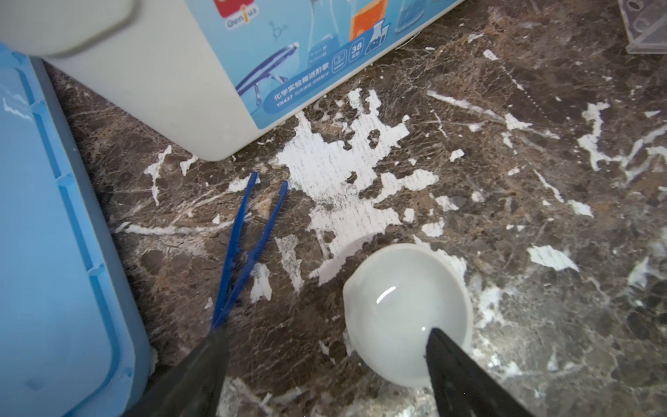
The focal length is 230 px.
For someone behind the camera facing the same way, is the blue lid on their right-hand side? -> no
In an upside-down mirrored copy of this picture, flipped only top to bottom, which half holds the blue lid: right or left? -> left
